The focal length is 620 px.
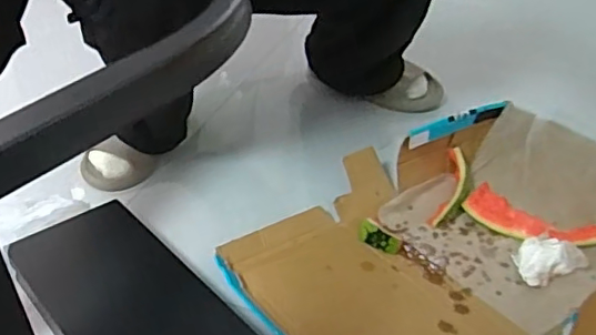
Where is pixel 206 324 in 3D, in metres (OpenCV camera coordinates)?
(-0.099, 0.172, 0.664)

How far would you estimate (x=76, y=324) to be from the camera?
66.5 cm

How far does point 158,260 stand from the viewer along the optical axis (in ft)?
2.436

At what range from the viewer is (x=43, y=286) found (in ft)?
2.308

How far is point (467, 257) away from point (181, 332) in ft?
1.259

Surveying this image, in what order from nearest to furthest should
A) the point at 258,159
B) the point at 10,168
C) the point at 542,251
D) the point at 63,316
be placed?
the point at 10,168
the point at 63,316
the point at 542,251
the point at 258,159

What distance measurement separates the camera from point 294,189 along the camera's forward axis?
35.75 inches

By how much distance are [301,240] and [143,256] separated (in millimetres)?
211

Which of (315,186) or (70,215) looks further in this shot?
(315,186)

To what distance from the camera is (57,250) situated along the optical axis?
0.754 metres

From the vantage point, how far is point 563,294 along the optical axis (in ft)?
2.573

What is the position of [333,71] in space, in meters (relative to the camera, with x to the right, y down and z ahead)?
(0.055, -0.161, 1.109)

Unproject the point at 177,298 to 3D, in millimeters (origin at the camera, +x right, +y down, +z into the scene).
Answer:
(-139, 151, 695)

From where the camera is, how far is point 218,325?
0.661 metres

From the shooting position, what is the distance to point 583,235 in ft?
2.783

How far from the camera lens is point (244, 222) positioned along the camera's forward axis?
0.870 meters

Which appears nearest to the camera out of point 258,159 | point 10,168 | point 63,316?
point 10,168

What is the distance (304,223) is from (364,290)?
131 millimetres

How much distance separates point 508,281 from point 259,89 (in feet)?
2.098

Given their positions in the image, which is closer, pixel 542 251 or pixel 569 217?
pixel 542 251

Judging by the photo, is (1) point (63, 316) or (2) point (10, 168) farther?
(1) point (63, 316)

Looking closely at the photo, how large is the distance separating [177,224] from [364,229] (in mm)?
262

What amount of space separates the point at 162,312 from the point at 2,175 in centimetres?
60.7
